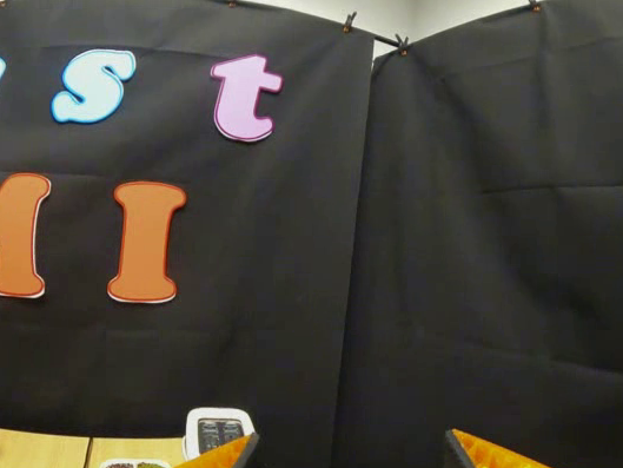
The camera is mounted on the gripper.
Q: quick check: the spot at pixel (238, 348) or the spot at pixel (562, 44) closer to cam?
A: spot at pixel (562, 44)
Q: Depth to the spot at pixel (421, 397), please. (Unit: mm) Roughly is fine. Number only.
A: 828
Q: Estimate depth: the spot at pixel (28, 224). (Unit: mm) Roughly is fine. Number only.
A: 708
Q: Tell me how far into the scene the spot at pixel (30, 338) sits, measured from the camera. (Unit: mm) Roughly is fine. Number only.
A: 705
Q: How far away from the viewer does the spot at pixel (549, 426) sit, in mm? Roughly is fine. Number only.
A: 537
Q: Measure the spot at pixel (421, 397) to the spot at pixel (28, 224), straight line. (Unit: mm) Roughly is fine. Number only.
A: 1036
